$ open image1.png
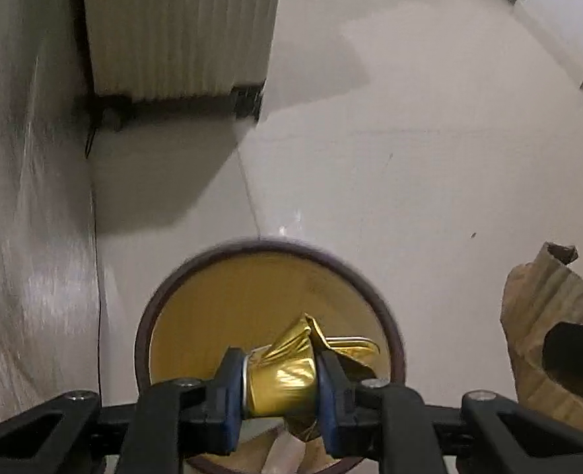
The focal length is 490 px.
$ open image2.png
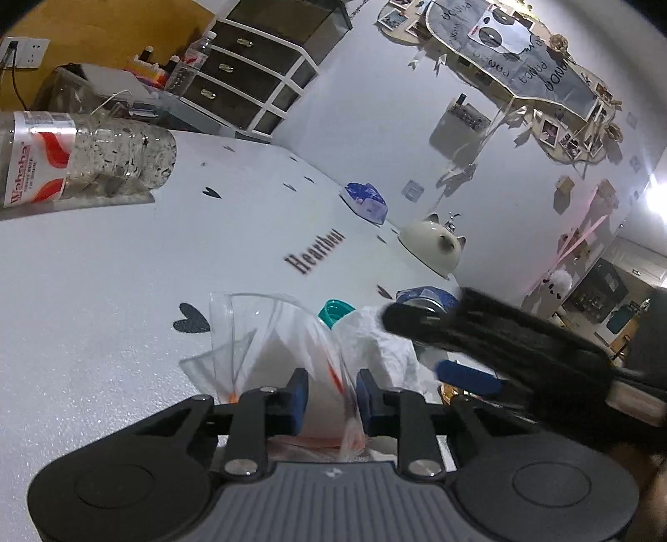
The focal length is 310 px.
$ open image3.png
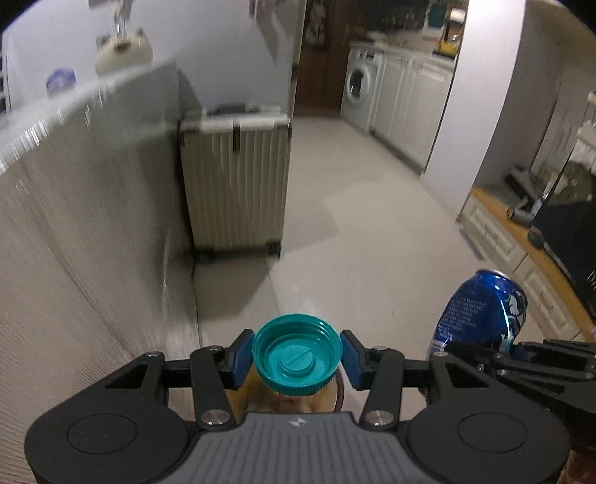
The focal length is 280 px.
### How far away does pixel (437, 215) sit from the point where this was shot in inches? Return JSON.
{"estimate_in": 58.6}

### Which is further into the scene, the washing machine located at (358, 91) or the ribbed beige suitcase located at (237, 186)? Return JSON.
{"estimate": "washing machine"}

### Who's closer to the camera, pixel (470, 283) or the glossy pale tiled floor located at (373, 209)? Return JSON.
{"estimate": "pixel (470, 283)"}

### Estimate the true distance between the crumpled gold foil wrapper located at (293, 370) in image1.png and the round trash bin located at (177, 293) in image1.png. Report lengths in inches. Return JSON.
{"estimate_in": 13.7}

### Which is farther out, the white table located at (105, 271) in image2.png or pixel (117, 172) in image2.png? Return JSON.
{"estimate": "pixel (117, 172) in image2.png"}

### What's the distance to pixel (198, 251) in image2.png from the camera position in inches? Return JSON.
{"estimate_in": 8.9}

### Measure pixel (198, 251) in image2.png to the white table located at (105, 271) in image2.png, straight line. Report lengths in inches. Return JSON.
{"estimate_in": 3.4}

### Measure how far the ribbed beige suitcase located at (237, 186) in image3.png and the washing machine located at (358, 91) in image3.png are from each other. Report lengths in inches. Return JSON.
{"estimate_in": 85.7}

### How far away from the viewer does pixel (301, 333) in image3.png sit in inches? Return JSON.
{"estimate_in": 5.9}

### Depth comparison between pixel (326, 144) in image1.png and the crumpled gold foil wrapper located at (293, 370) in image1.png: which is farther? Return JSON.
{"estimate": "pixel (326, 144) in image1.png"}

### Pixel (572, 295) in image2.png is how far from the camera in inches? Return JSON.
{"estimate_in": 104.4}

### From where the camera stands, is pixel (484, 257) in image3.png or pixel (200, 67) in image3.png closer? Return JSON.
{"estimate": "pixel (200, 67) in image3.png"}

